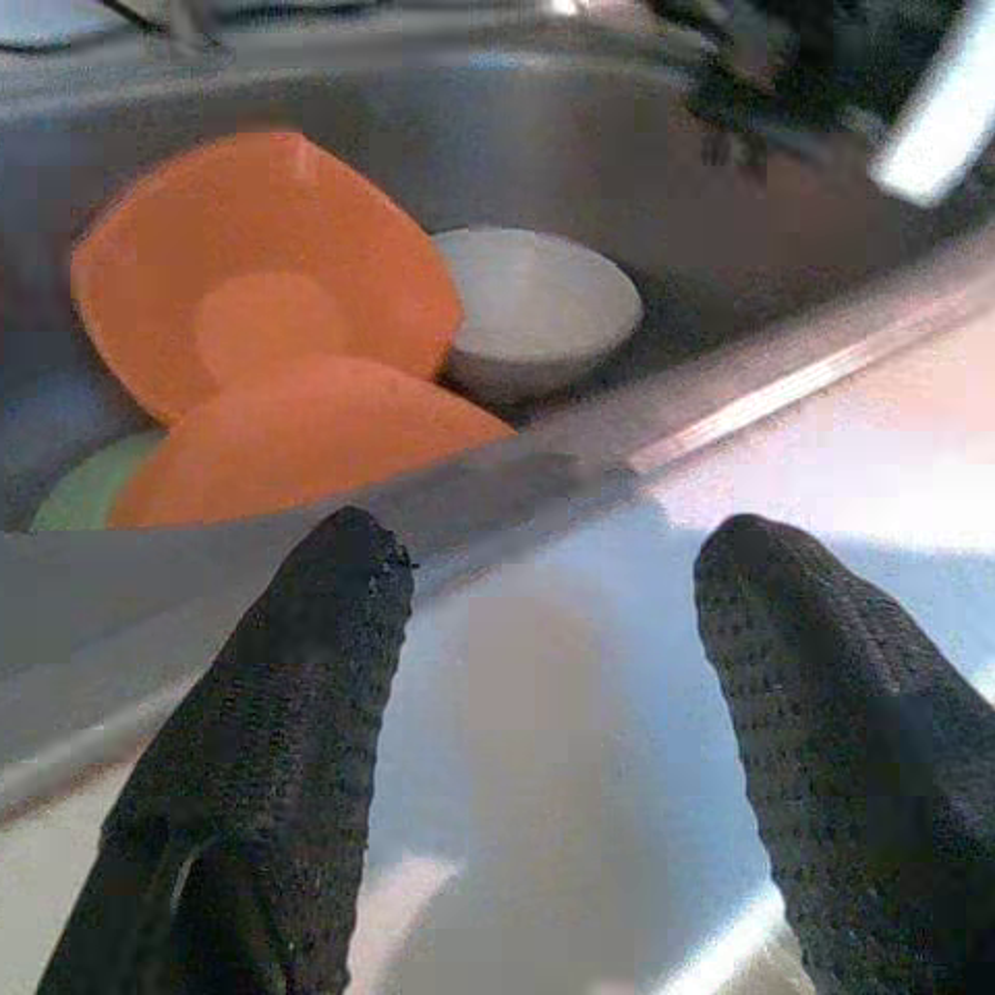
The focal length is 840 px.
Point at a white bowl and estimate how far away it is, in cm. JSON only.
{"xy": [537, 305], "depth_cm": 51.5}
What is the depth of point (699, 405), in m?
0.20
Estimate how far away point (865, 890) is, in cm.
6.2
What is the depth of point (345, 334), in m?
0.50
